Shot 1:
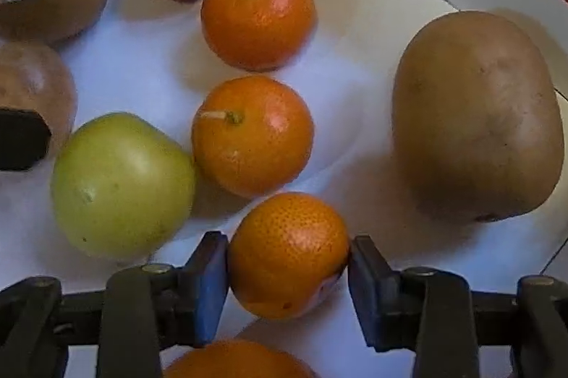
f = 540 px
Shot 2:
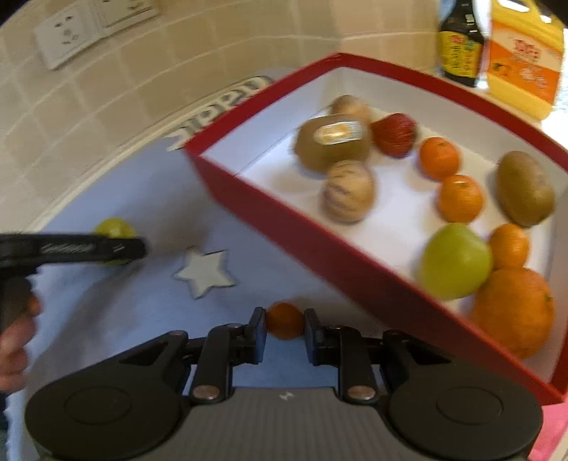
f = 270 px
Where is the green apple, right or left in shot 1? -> left
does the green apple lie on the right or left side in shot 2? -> right
